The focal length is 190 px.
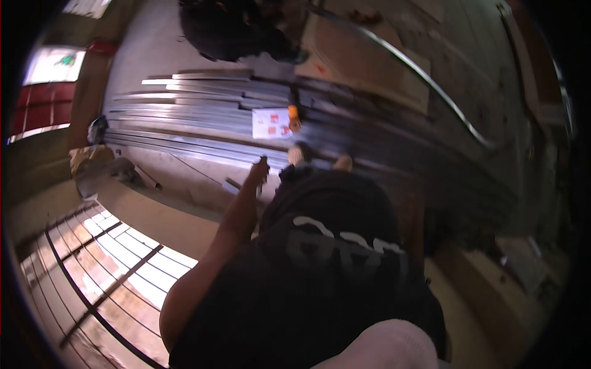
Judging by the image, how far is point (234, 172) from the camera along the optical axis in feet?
4.55

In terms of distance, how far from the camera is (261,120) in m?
1.28

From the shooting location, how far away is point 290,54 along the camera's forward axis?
1148mm

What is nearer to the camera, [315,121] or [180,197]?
[315,121]

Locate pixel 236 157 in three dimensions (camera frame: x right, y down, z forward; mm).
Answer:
(-441, -194, 1372)

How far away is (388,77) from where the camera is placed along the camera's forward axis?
3.454ft

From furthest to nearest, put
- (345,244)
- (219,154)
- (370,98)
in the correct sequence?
(219,154), (370,98), (345,244)

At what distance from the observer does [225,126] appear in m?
1.31

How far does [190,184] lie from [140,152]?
2.113 feet

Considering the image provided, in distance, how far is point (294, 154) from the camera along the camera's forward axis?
4.268 feet

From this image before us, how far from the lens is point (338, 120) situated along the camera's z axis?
4.132ft

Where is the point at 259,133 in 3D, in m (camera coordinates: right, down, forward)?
(-0.254, -0.361, 1.303)

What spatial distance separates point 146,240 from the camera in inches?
34.54

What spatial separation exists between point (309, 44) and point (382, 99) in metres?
0.68

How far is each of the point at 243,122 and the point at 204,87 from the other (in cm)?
45.4

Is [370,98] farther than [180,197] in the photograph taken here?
No

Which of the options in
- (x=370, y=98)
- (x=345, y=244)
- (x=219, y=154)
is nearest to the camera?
(x=345, y=244)

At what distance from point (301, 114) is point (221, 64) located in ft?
2.40

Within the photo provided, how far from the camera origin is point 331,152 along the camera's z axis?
1.30 metres

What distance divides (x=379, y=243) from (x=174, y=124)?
1.62 meters

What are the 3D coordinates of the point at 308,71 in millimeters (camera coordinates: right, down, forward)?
(96, -812, 1199)

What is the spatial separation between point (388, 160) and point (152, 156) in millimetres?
1988
